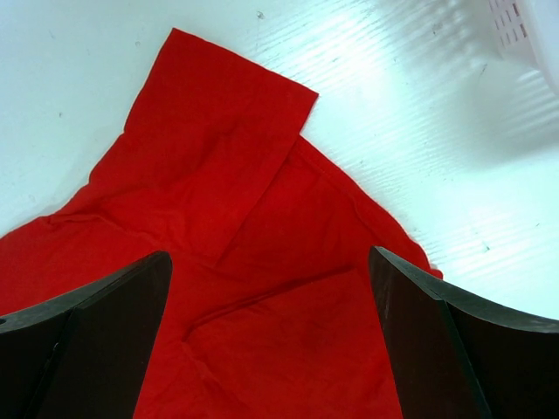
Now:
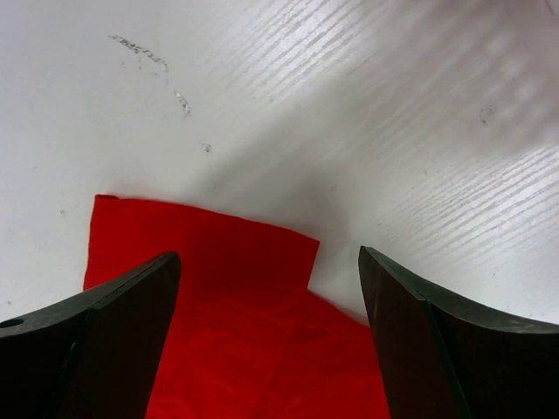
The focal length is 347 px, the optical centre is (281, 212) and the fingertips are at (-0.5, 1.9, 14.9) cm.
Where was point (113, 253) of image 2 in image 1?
[168, 77]
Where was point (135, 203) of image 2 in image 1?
[199, 42]
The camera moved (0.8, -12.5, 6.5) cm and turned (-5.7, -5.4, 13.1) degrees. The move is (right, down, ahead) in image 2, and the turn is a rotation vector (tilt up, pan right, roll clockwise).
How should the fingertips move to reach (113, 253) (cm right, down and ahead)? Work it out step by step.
Same point in image 1: (168, 77)
Lens distortion: small
Corrected for the turn = (168, 77) rotated by (5.7, 5.4, -13.1) degrees = (168, 67)
Parallax in y = 67 - 253 = -186 px
Pixels from centre = 67 - 212 = -145 px
Depth = (focal length * move down - pixels from centre * move ahead) / parallax = (347 * (-12.5) - (-145) * 6.5) / (-186) = (-4337.5 - (-942.5)) / (-186) = -3395 / (-186) = 18.3 cm
Right of the camera = (x - centre x) * depth / focal length = (113 - 281) * 18.3 / 347 = -8.9 cm
Down from the camera = (y - centre y) * depth / focal length = (253 - 212) * 18.3 / 347 = 2.2 cm
From the fingertips = (right, down, depth) - fingertips = (-8.9, 2.2, 18.3) - (-0.5, 1.9, 14.9) = (-8.4, 0.3, 3.4) cm
Is that point where the fingertips would close? no
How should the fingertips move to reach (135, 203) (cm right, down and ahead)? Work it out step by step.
Same point in image 1: (199, 42)
Lens distortion: small
Corrected for the turn = (199, 42) rotated by (5.7, 5.4, -13.1) degrees = (188, 22)
Parallax in y = 22 - 203 = -181 px
Pixels from centre = 22 - 212 = -190 px
Depth = (focal length * move down - pixels from centre * move ahead) / parallax = (347 * (-12.5) - (-190) * 6.5) / (-181) = (-4337.5 - (-1235)) / (-181) = -3102.5 / (-181) = 17.1 cm
Right of the camera = (x - centre x) * depth / focal length = (135 - 281) * 17.1 / 347 = -7.2 cm
Down from the camera = (y - centre y) * depth / focal length = (203 - 212) * 17.1 / 347 = -0.4 cm
From the fingertips = (right, down, depth) - fingertips = (-7.2, -0.4, 17.1) - (-0.5, 1.9, 14.9) = (-6.7, -2.3, 2.2) cm
Is that point where the fingertips would close? no
